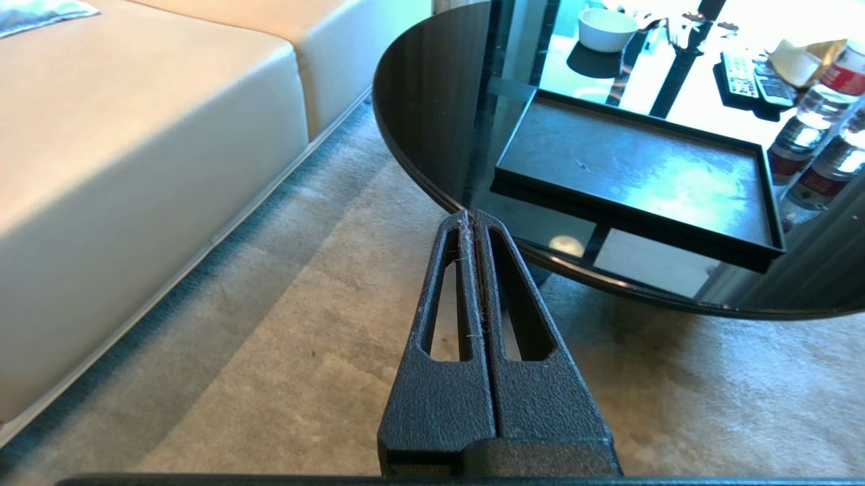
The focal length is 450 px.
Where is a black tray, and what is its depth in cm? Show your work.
Location: (656, 177)
Opposite edges: (512, 133), (776, 213)
Size in the image = sqrt((776 - 512)**2 + (213 - 133)**2) = 276 px
Physical size ~ 36.2 cm
Distance = focal length * physical size / size in the image = 450 * 36.2 / 276 = 59.0 cm
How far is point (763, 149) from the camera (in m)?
0.656
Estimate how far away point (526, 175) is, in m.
0.581
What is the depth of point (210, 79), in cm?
78.0
